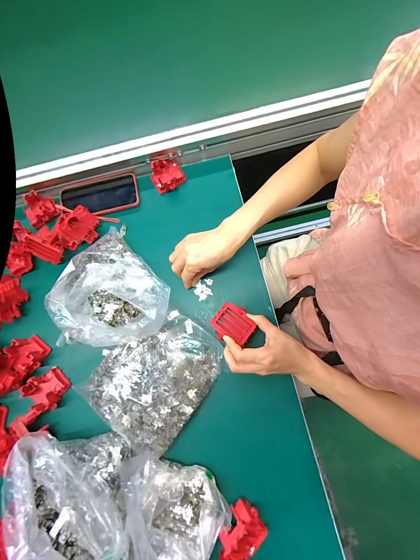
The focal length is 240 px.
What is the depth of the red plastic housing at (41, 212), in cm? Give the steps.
Edges: (30, 191), (49, 222)
Physical size ~ 7.7 cm
Size in pixels = sqrt((49 - 30)**2 + (222 - 191)**2) = 36 px
Depth = focal length * physical size / size in pixels = 240 * 7.7 / 36 = 51.3 cm
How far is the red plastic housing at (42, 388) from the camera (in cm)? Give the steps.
Edges: (59, 368), (33, 406)
Physical size ~ 7.9 cm
Size in pixels = sqrt((59 - 33)**2 + (406 - 368)**2) = 46 px
Depth = focal length * physical size / size in pixels = 240 * 7.9 / 46 = 41.2 cm
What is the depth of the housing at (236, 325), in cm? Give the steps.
Edges: (216, 314), (250, 336)
Physical size ~ 6.8 cm
Size in pixels = sqrt((250 - 216)**2 + (336 - 314)**2) = 40 px
Depth = focal length * physical size / size in pixels = 240 * 6.8 / 40 = 40.8 cm
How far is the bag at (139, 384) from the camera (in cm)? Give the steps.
Edges: (206, 330), (111, 428)
Physical size ~ 23.0 cm
Size in pixels = sqrt((206 - 111)**2 + (428 - 330)**2) = 136 px
Depth = focal length * physical size / size in pixels = 240 * 23.0 / 136 = 40.6 cm
